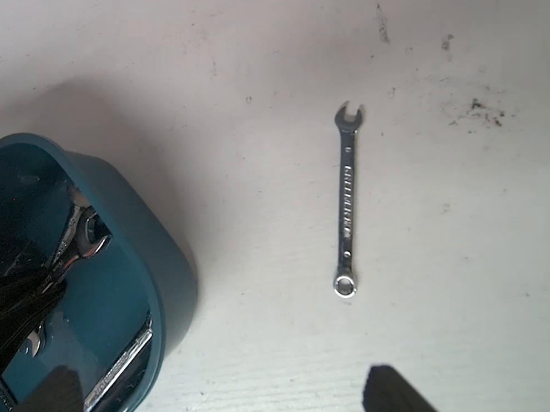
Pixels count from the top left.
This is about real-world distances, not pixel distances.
Input: Pixel [259, 347] and pixel [440, 215]: distance?
Output: ~12.5cm
Input: Pixel [263, 318] and pixel [17, 60]: distance?
Output: ~27.2cm
Input: Pixel [485, 306] and pixel [91, 36]: distance?
Output: ~29.4cm
Input: Check whether the distance from the camera to pixel [440, 215] exceeds 9cm. (Y/N)
Output: Y
Input: Could you estimate how far pixel [485, 306] is from the camera?
Output: ~20.8cm
Input: Which one is more in the foreground, pixel [91, 36] or pixel [438, 361]?
Output: pixel [438, 361]
Input: Which is more close to camera, pixel [17, 60] or pixel [263, 318]?
Output: pixel [263, 318]
Input: If I'm looking through this camera, how far away is pixel [259, 347]?
Output: ~23.8cm
